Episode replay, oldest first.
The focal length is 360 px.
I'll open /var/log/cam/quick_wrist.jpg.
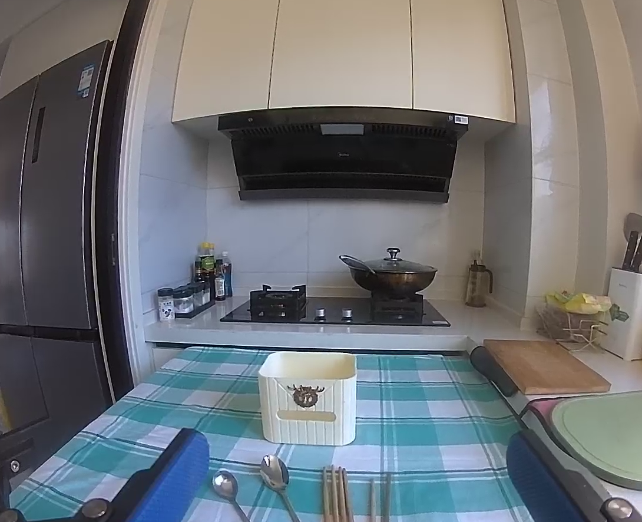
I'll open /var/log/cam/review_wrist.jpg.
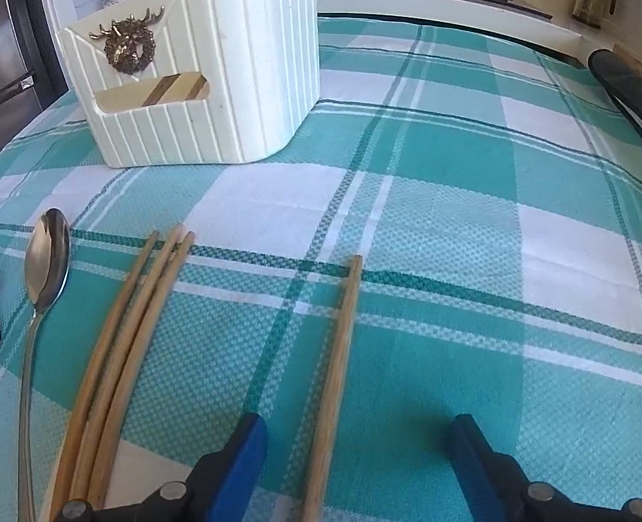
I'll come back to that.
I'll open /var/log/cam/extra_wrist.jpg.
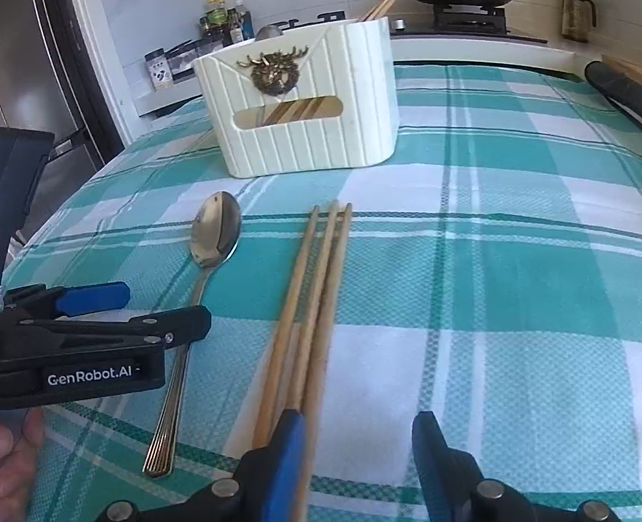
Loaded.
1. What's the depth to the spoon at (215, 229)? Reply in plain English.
It's 24.3cm away.
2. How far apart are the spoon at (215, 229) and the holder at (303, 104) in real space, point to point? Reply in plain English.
That's roughly 12.5cm.
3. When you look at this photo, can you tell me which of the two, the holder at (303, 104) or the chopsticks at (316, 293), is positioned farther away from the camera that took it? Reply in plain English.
The holder lies farther out.
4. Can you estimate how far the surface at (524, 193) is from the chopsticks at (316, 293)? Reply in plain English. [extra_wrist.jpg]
Roughly 17.2cm.
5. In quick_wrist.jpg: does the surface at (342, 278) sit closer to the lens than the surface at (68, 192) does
No.
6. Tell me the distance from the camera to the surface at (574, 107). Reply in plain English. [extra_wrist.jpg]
Estimated at 38.1cm.
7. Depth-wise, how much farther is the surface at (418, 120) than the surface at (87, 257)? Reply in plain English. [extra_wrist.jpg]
Approximately 6.6cm.
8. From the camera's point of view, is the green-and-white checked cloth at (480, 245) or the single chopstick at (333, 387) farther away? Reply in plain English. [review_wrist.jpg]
The green-and-white checked cloth is further away.
